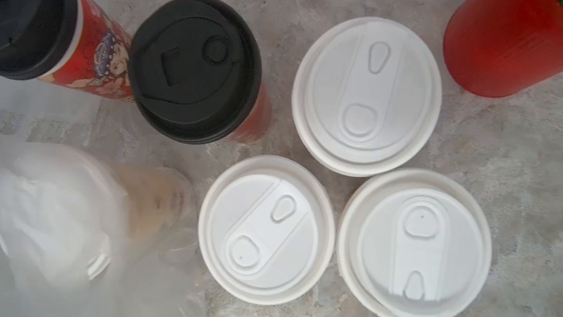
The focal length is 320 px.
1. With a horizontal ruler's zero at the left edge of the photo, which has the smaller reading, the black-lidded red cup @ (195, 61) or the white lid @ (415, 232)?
the black-lidded red cup
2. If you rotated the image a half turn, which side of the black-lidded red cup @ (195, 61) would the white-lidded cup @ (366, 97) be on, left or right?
left
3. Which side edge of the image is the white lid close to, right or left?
right
